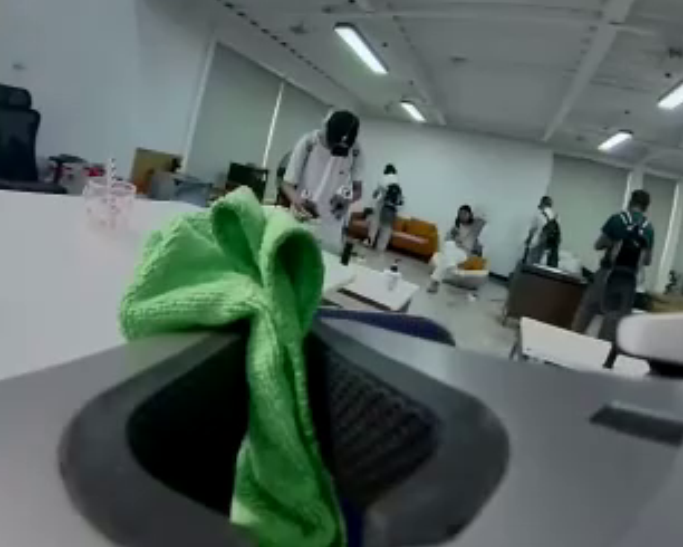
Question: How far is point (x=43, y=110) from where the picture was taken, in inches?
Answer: 72.8 inches

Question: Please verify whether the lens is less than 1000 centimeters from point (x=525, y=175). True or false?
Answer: true

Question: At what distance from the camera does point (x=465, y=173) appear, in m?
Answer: 5.271 meters

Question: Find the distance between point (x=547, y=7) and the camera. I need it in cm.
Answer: 199.3 centimeters

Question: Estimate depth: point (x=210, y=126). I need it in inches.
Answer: 139.2 inches

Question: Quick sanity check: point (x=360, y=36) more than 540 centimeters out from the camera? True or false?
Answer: false

